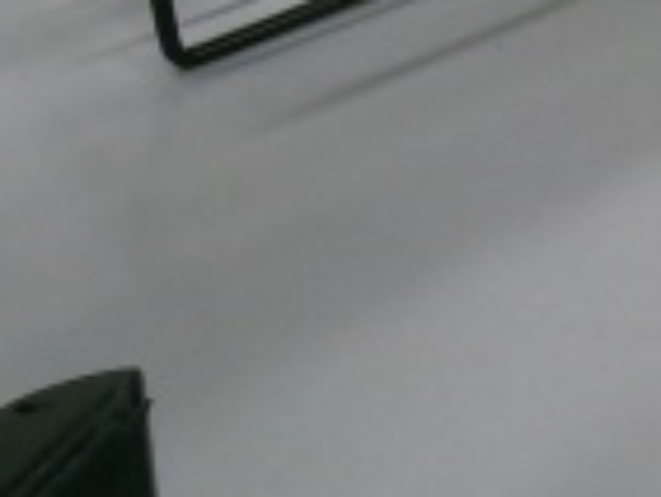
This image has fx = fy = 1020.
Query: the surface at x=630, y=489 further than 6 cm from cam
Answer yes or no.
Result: yes
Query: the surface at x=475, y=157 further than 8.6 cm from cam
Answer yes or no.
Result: yes
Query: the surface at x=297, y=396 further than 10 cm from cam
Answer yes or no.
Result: yes
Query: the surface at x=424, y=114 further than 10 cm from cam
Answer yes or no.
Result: yes
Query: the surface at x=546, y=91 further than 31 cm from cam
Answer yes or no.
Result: no
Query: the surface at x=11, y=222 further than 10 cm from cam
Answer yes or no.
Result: yes
